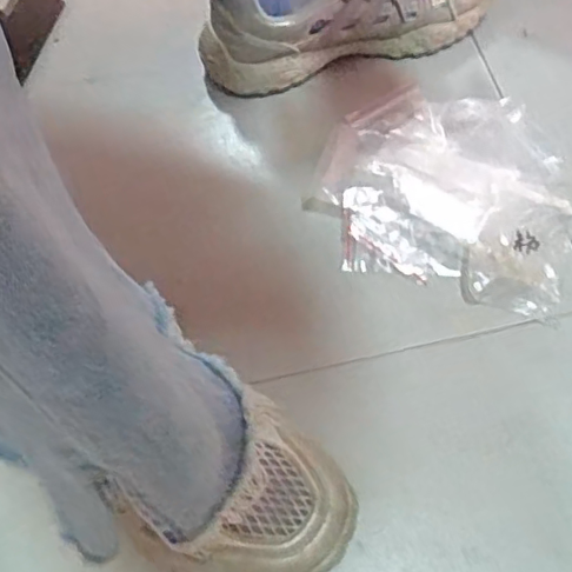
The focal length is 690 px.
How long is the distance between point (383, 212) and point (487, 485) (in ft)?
0.62

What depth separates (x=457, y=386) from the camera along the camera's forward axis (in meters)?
0.45

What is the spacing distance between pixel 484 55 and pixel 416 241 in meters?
0.20

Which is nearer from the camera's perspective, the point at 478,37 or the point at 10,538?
the point at 10,538

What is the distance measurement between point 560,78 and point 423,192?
0.22 metres

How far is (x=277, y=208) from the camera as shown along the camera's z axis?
0.53 metres

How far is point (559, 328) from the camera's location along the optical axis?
0.46 meters

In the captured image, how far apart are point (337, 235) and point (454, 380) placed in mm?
130

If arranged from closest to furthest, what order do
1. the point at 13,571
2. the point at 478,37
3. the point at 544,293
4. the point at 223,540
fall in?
the point at 223,540 < the point at 13,571 < the point at 544,293 < the point at 478,37

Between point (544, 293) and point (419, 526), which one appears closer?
point (419, 526)

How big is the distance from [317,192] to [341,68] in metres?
0.11

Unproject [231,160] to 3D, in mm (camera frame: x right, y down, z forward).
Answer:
(-44, -100, 548)

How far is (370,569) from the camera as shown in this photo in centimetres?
40.0

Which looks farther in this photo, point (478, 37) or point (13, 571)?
point (478, 37)

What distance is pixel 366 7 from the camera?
1.692 feet

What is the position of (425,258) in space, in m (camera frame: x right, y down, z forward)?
(0.097, -0.019, 0.478)

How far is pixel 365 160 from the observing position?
1.659ft

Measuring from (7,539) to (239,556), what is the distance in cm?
14.6

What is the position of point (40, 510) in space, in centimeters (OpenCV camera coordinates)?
(-14.5, 13.2, 41.4)

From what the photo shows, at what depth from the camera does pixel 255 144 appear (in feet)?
1.78

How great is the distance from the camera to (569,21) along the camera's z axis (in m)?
0.63

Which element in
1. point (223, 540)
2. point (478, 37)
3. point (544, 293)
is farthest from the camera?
point (478, 37)

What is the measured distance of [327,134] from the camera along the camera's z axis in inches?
20.16
